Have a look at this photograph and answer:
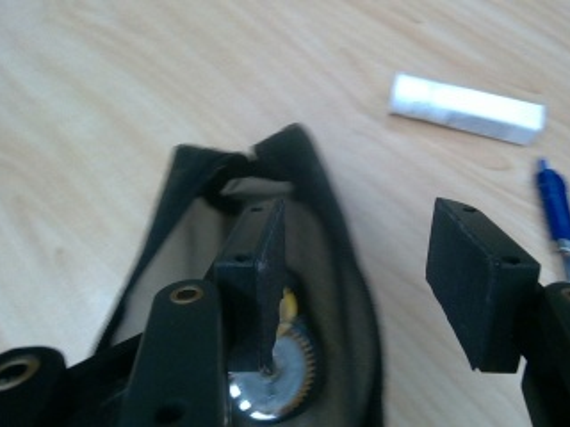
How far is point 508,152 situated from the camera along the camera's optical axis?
229mm

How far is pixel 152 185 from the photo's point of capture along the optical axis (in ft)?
0.81

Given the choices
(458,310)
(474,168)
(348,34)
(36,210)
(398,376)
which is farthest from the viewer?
(348,34)

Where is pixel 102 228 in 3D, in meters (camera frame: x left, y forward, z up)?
(0.107, 0.239, -0.009)

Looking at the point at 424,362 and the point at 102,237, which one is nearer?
the point at 424,362

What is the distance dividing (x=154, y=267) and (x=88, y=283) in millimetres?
101

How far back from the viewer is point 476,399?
18.0cm

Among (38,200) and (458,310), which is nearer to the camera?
(458,310)

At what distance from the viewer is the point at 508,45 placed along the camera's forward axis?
26.1cm

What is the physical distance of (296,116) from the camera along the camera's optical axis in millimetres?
256

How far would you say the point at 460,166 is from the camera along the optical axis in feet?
0.75

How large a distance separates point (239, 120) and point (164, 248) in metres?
0.13

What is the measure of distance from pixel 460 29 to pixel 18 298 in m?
0.33

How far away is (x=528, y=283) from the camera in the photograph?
0.221ft

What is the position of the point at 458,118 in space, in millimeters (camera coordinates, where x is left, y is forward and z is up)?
(-106, 226, 58)

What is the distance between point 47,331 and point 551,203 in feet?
0.94

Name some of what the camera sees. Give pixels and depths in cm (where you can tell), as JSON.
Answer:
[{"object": "blue pen", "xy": [556, 209], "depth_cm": 20.2}, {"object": "small white stick", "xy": [467, 107], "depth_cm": 22.2}, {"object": "black pouch", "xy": [335, 241]}, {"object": "table", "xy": [77, 107], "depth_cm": 27.8}]

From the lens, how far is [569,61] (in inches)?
9.86
